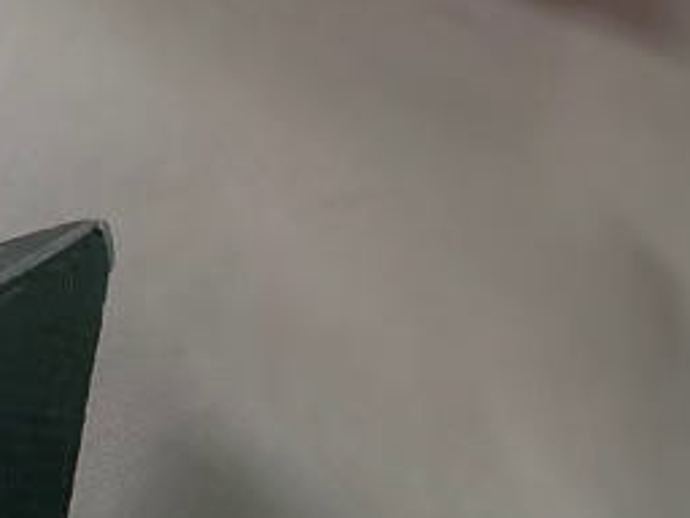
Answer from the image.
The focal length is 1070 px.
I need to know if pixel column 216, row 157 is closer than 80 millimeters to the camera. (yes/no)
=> no
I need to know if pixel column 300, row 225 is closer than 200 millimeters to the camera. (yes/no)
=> yes
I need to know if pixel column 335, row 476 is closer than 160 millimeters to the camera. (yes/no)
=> yes
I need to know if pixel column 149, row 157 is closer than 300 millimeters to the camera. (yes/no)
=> yes
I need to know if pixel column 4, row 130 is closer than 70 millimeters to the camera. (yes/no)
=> no
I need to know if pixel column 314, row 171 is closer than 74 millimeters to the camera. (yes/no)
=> no
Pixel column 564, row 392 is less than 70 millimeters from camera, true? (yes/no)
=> no
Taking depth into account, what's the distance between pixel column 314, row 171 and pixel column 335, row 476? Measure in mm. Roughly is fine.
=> 37 millimeters
